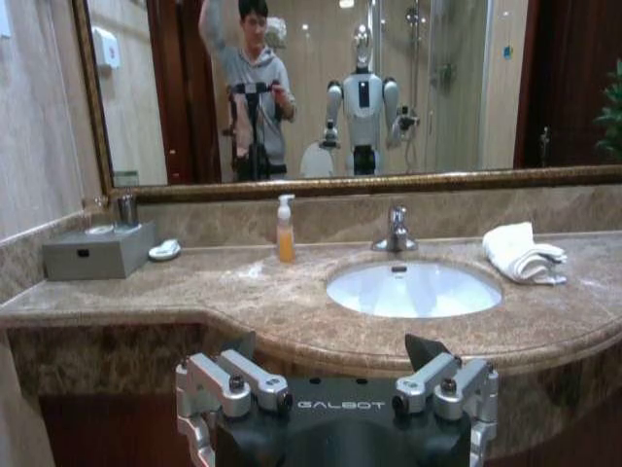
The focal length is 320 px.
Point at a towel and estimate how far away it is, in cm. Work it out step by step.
Position in the image: (521, 254)
Endpoints: (523, 282), (526, 222)
Span in pixels = √((526 − 523)² + (282 − 222)²) = 60 px
Real span ≈ 13.6 cm
Distance from the camera = focal length × real span ÷ span in pixels = 320 × 13.6 ÷ 60 = 72.5 cm
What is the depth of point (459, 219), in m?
0.92
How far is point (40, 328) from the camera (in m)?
0.68
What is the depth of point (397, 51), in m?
2.75
